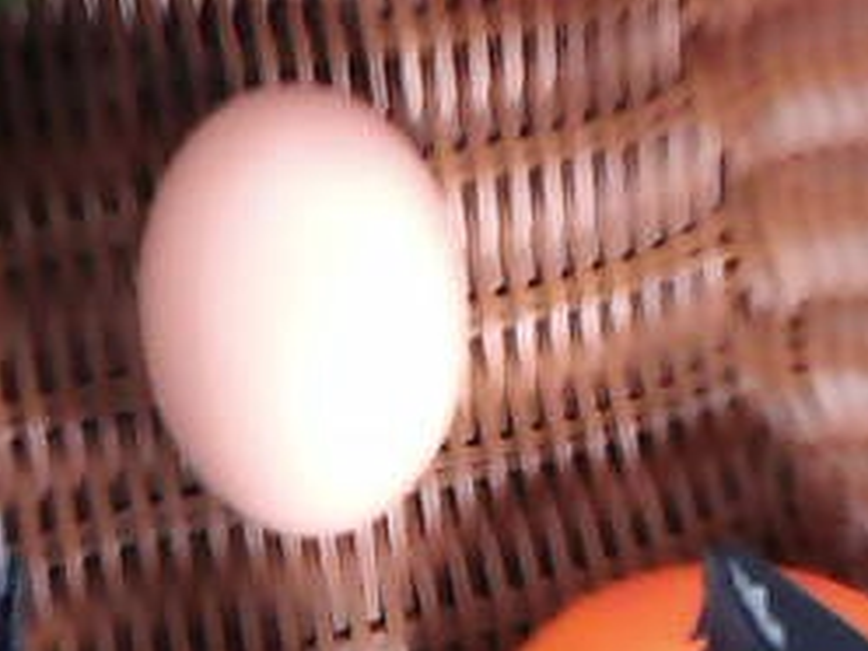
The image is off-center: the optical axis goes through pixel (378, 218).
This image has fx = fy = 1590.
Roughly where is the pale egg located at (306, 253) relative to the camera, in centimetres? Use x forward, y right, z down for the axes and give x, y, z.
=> (20.0, -0.9, 0.5)
